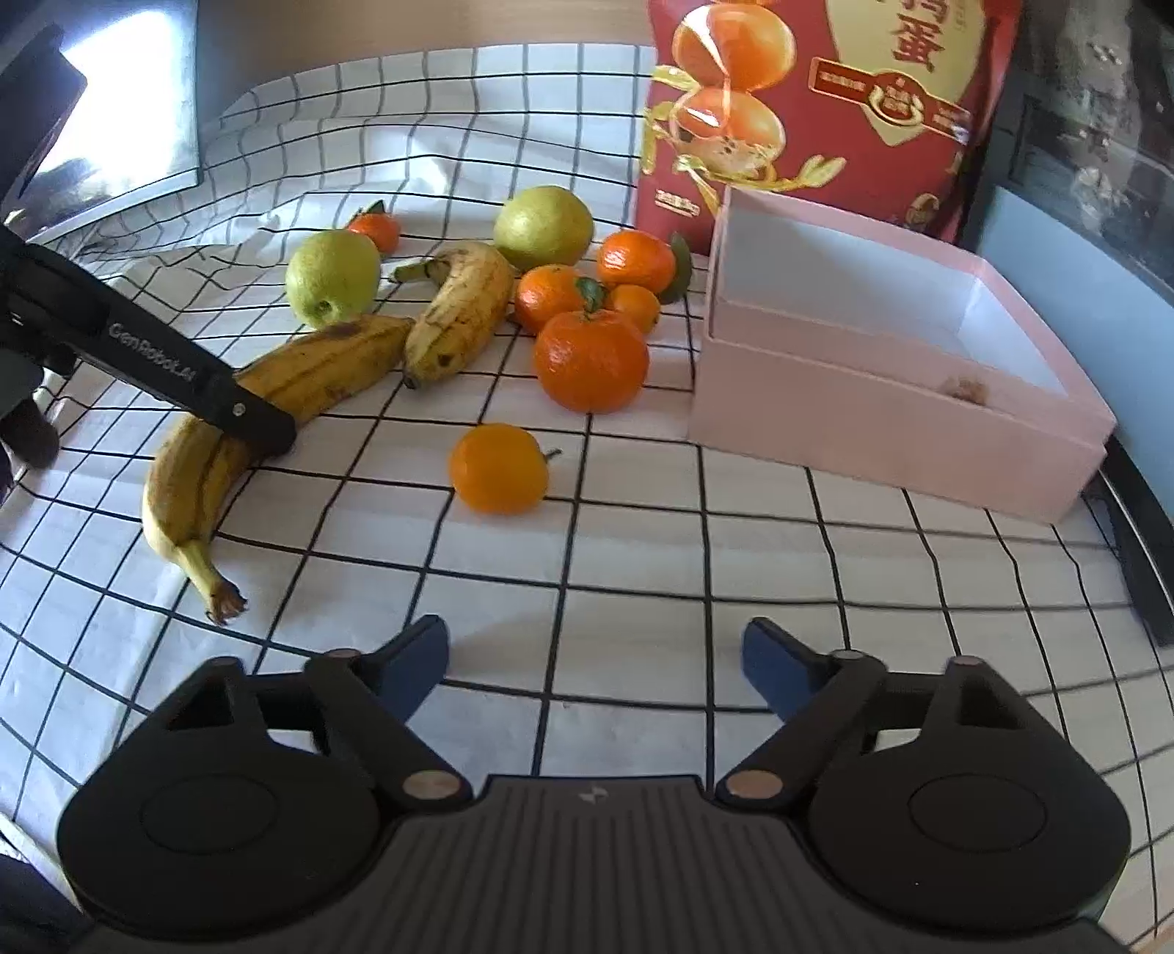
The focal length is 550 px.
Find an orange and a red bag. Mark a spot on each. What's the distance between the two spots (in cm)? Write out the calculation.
Orange: at (499, 472), depth: about 17.8 cm
Red bag: at (845, 104), depth: about 26.3 cm
Difference in the image plane: about 31.7 cm
Depth difference = 26.3 - 17.8 = 8.5 cm
Straight-line distance = sqrt(difference in the image plane^2 + depth difference^2) = sqrt(31.7^2 + 8.5^2) = 32.8 cm
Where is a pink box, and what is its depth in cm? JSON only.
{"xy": [866, 349], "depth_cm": 17.7}
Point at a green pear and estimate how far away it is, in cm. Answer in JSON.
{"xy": [332, 276], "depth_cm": 25.5}
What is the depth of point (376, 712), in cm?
7.1
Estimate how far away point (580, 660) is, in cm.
15.7
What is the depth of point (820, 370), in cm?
18.7
